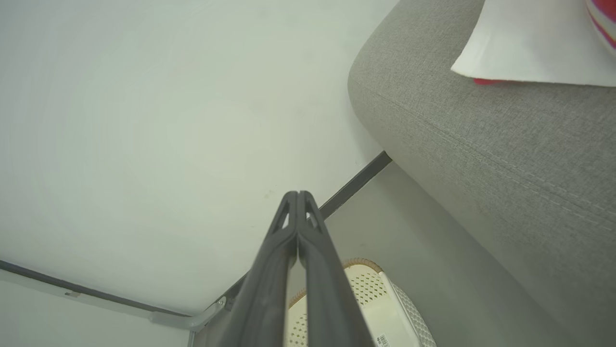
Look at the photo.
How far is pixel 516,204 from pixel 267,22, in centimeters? 49.2
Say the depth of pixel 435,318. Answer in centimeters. 44.7
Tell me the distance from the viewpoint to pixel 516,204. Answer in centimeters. 16.7
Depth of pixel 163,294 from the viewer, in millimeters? 888
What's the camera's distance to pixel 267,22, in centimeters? 45.3
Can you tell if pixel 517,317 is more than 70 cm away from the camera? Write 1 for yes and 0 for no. 0
